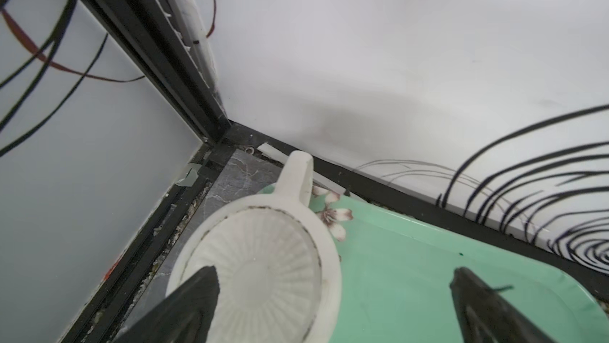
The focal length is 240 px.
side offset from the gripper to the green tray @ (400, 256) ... right by 6.0 centimetres
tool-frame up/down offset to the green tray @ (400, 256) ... down by 9.5 centimetres
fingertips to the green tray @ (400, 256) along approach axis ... 8.6 centimetres
